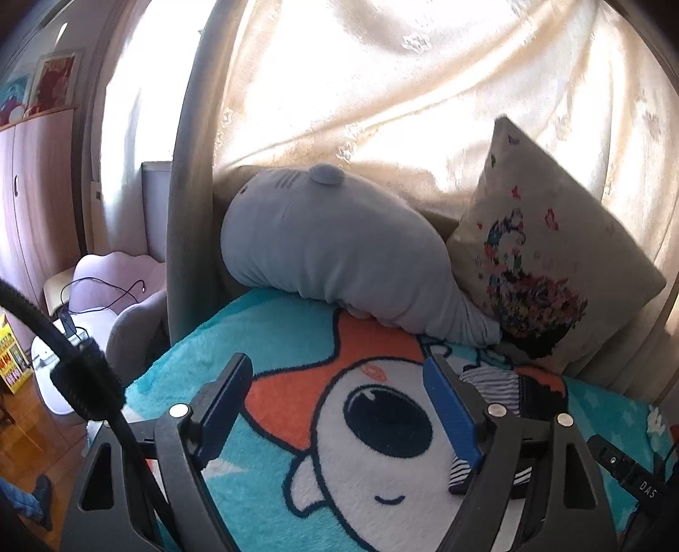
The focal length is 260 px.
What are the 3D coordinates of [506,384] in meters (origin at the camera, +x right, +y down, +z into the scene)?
(0.190, 0.111, 0.233)

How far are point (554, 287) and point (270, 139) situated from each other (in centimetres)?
51.4

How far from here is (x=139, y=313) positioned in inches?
19.09

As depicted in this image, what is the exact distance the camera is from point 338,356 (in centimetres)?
31.5

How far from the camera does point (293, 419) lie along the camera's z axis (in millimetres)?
225

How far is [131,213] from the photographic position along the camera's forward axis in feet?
2.193

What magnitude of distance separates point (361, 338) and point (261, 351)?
137 millimetres

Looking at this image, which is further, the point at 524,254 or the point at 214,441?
the point at 524,254

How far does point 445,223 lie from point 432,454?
30.6 cm

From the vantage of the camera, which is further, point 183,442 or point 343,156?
point 343,156

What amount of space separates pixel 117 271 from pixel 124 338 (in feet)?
1.353

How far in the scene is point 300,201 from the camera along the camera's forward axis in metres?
0.317

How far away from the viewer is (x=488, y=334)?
337mm

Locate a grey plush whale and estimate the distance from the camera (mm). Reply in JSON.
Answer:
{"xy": [331, 246], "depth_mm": 312}

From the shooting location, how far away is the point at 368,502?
0.162 metres

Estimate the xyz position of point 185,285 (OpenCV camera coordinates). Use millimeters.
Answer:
(-296, -1, 444)

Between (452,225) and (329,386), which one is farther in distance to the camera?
(452,225)

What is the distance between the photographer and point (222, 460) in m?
0.172

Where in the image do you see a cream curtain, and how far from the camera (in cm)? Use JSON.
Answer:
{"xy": [382, 85], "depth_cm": 32.0}
